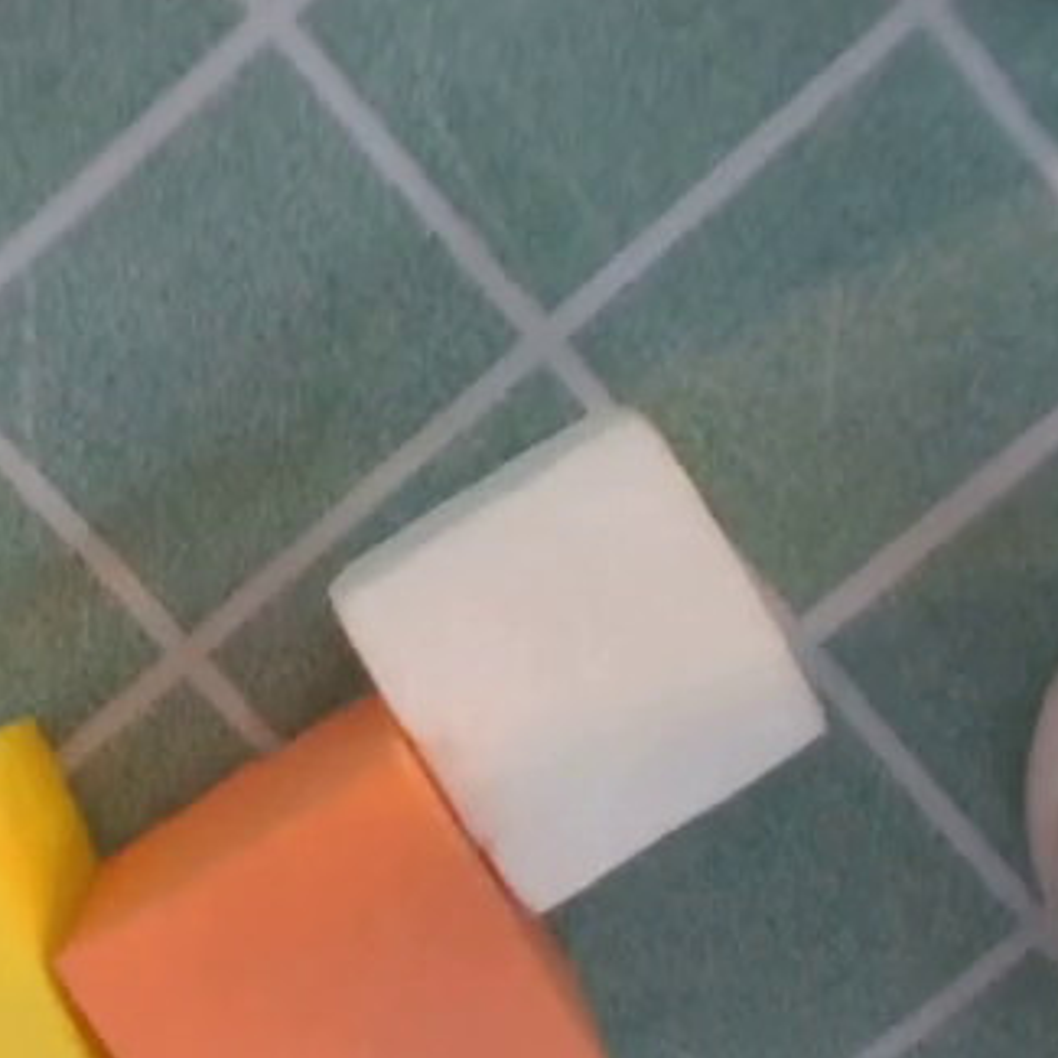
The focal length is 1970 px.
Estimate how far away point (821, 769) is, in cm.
20.3
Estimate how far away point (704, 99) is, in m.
0.192
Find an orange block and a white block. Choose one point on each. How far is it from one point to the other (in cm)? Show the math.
Orange block: pixel (304, 965), depth ≈ 16.8 cm
White block: pixel (564, 636), depth ≈ 17.1 cm
Difference in the image plane ≈ 3.6 cm
Depth difference = 17.1 - 16.8 = 0.3 cm
Distance = √(difference in the image plane² + depth difference²) = √(3.6² + 0.3²) = 3.6 cm
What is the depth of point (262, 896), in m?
0.167
